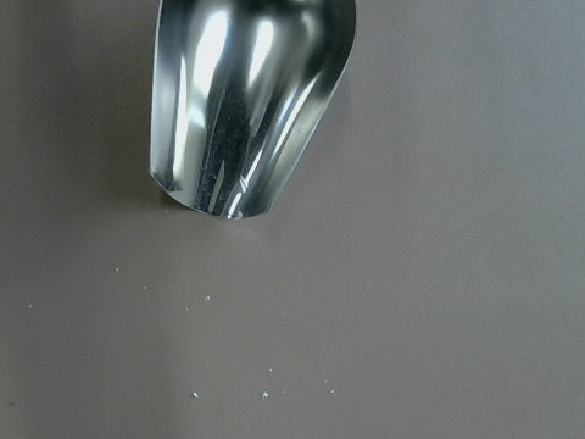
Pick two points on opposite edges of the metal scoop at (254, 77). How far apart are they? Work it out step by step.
Real size ≈ 9.2 cm
Edges: (155, 72), (338, 82)
Size in pixels = √((338 − 155)² + (82 − 72)²) = 183 px
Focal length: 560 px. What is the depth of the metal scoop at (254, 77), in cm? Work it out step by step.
Distance from the camera = focal length × real size / size in pixels = 560 × 9.2 / 183 = 28.2 cm
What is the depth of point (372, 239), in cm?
31.5
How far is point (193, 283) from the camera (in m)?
0.319
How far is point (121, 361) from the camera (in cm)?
32.2
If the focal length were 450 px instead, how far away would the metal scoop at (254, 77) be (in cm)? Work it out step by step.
Distance from the camera = focal length × real size / size in pixels = 450 × 9.2 / 183 = 22.6 cm
